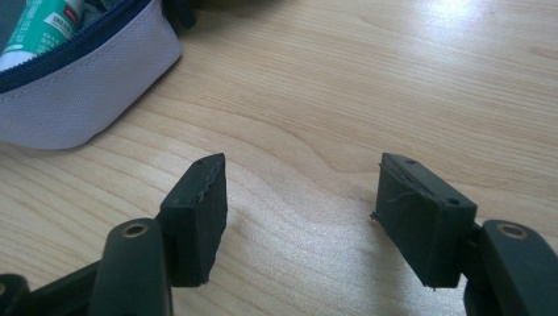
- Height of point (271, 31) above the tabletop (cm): 0.0
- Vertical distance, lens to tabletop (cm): 10.8
